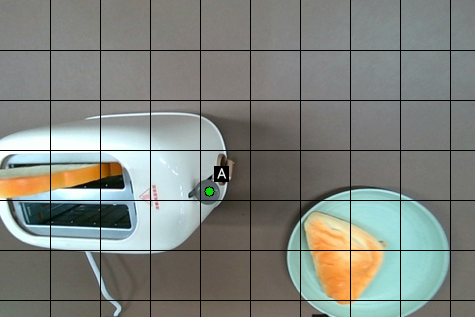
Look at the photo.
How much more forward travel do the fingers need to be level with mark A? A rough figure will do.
157 millimetres
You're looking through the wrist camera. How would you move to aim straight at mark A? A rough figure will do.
left: 20 millimetres; up: 43 millimetres
